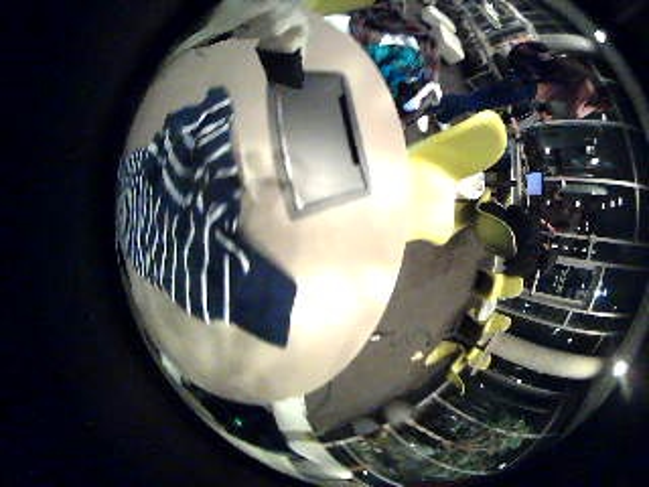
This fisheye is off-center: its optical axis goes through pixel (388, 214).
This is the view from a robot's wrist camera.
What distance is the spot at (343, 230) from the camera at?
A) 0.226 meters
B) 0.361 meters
A)
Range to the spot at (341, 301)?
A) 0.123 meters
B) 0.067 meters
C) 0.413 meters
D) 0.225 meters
D)
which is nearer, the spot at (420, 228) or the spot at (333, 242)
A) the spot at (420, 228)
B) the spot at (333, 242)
B)
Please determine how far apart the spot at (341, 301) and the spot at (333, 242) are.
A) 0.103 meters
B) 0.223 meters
A)
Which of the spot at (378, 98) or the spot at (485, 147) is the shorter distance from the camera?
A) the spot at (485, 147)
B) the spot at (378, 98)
B)
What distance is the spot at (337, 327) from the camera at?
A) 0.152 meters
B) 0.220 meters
B)
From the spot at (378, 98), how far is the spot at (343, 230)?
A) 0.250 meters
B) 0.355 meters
A)
